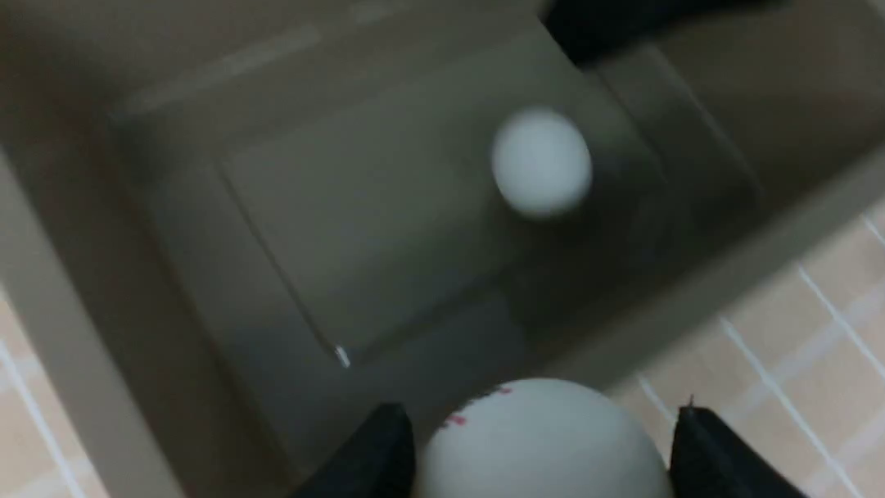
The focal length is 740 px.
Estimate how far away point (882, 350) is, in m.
0.336
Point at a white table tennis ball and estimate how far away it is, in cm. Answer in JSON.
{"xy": [544, 488], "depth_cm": 9.9}
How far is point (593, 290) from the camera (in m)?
0.317
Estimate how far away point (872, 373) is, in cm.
33.0
